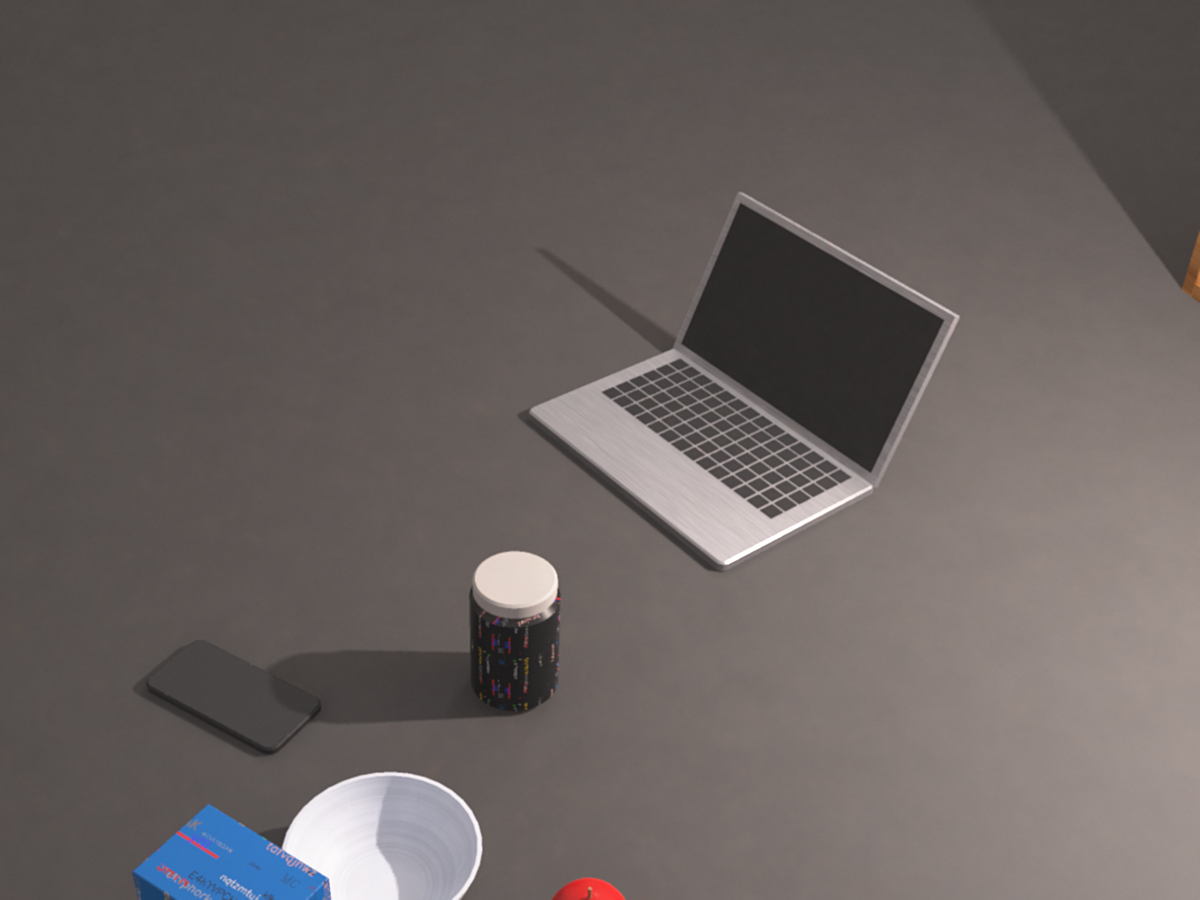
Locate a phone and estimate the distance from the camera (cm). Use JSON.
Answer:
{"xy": [234, 696], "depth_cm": 128.2}

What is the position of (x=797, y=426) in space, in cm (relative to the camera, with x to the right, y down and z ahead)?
(20.5, -2.4, 160.4)

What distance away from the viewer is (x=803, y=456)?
1.571m

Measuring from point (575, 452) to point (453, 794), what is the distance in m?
0.494

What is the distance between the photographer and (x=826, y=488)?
1529 millimetres

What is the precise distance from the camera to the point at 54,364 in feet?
5.497

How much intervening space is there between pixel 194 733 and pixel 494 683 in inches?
9.74

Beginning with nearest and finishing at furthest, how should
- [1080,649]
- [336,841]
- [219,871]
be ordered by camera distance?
[219,871] < [336,841] < [1080,649]

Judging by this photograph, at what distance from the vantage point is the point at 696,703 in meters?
1.307

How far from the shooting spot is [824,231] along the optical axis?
1981mm

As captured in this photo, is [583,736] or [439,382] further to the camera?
[439,382]

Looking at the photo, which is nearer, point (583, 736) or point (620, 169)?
point (583, 736)

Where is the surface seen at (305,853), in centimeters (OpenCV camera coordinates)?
(-21.7, 29.7, 113.4)

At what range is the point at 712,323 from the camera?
5.530ft

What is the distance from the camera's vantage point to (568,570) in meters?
1.437

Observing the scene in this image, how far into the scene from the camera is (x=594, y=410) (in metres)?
1.623

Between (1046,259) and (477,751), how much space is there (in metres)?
1.072

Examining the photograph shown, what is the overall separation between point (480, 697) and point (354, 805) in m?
0.162
